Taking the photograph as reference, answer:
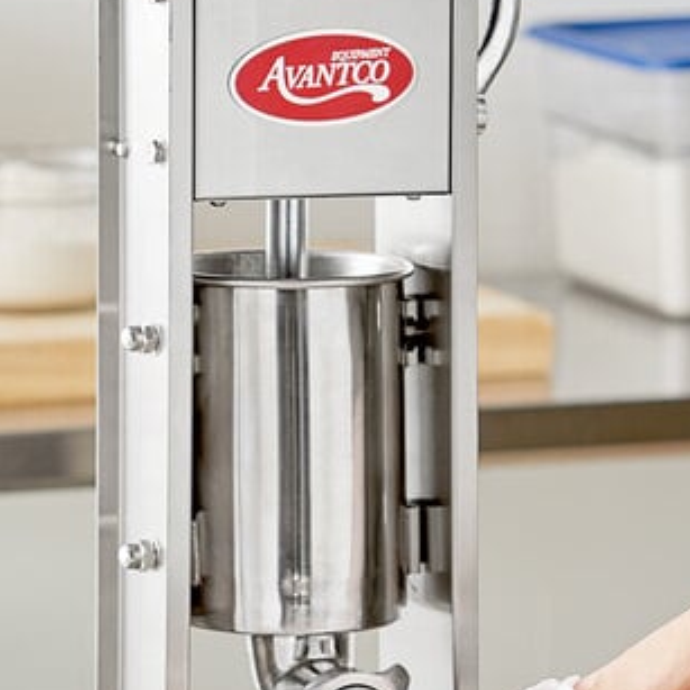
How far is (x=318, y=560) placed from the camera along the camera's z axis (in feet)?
9.44

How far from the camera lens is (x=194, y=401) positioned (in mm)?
2899

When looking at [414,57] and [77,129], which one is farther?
[77,129]

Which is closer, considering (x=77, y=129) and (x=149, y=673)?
(x=149, y=673)

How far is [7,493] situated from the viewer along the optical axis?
527 centimetres

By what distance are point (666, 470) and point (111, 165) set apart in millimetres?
3313

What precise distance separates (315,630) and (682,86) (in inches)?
107

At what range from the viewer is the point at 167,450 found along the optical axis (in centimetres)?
286

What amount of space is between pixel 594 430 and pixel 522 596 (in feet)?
3.17

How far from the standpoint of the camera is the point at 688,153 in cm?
559

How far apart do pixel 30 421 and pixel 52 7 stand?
0.71 metres

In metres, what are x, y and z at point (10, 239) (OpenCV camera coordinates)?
(-0.33, -0.10, 5.20)

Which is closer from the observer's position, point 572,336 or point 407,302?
point 407,302

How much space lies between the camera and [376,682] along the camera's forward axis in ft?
9.56

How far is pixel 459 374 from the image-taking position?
9.71 feet

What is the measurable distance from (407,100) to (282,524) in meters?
0.24

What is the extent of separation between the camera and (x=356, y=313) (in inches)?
113

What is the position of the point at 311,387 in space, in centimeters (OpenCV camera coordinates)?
(-2, 2, 287)

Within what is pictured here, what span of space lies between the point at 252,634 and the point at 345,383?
0.15 meters

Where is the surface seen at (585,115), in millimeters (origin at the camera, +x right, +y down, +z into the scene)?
(261, -249, 5734)

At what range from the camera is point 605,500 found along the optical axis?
6162 millimetres
